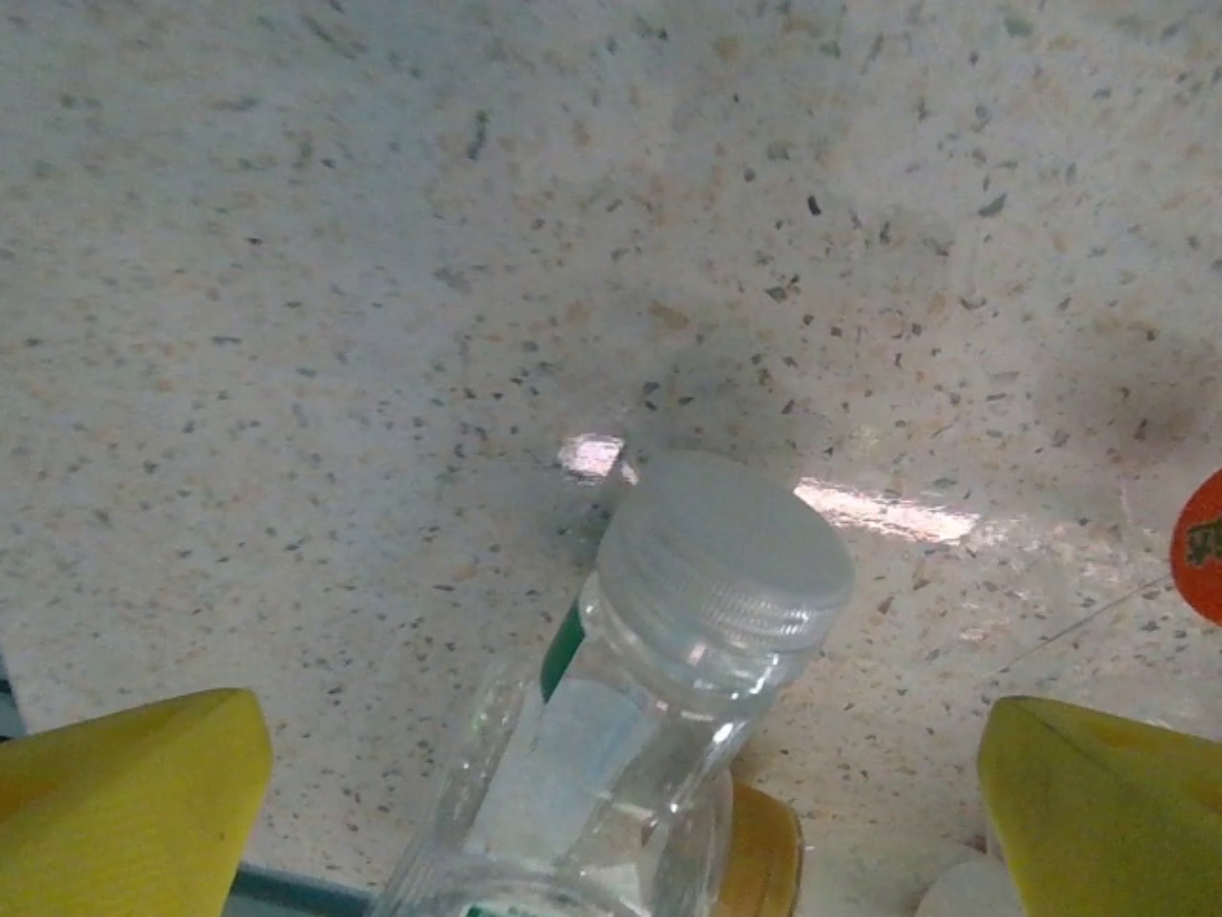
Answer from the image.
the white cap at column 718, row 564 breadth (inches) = 1.5
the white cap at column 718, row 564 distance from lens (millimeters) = 115
